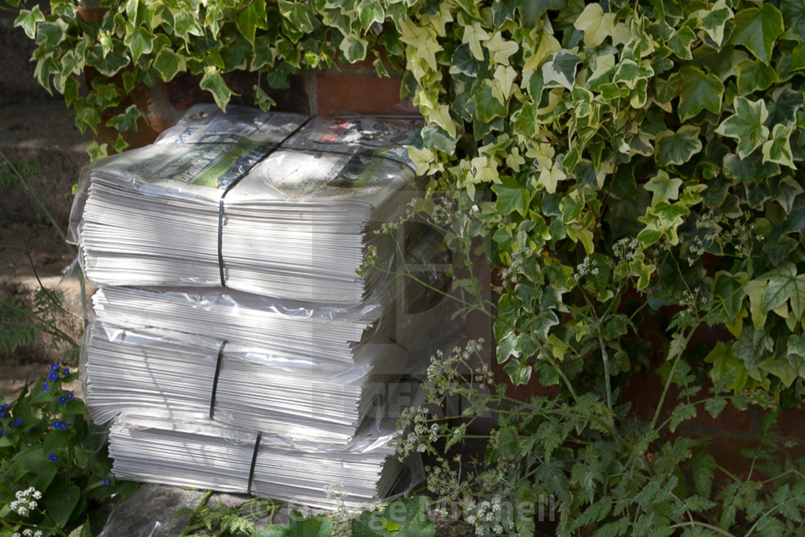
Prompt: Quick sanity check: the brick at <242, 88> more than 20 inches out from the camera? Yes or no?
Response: Yes.

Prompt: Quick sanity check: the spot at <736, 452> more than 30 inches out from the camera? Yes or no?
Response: Yes.

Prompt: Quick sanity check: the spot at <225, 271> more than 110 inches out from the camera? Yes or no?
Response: No.

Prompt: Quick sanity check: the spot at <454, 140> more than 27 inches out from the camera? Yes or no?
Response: Yes.

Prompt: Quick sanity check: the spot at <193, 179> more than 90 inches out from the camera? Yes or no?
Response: No.

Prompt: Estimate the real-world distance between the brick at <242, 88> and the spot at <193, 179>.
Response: Approximately 242 millimeters.

